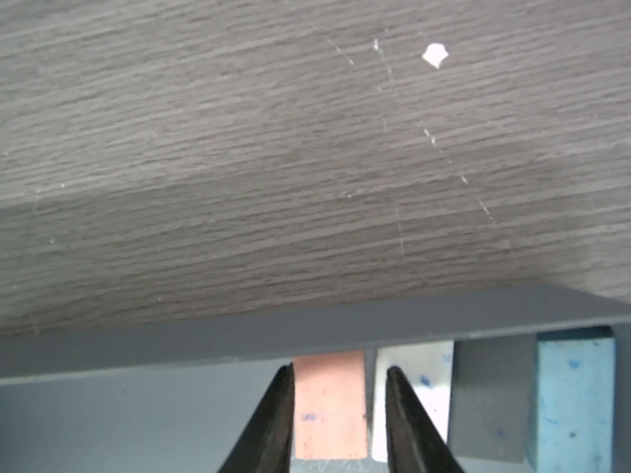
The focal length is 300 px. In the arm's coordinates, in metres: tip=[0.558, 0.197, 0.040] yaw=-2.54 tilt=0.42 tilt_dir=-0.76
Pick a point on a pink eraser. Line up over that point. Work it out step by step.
Pink eraser: at (330, 406)
Spot straight below the gripper: (352, 369)
Offset right in the image ≈ -0.008 m
Offset up in the image ≈ -0.013 m
Image right, in the arm's axes = (cos(yaw), sin(yaw)) = (cos(-2.54), sin(-2.54)) = (-0.824, -0.566)
Image up, in the arm's axes = (-sin(yaw), cos(yaw)) = (0.566, -0.824)
Move = offset right × image right + offset up × image up = -0.008 × (-0.824, -0.566) + (-0.013) × (0.566, -0.824) = (-0.001, 0.015) m
New position = tip + move = (0.558, 0.197) + (-0.001, 0.015) = (0.557, 0.212) m
Length of the move = √((-0.001)² + 0.015²) = 0.015 m
Lined up before the move (within 0.02 m)? 0.015 < 0.02, so yes
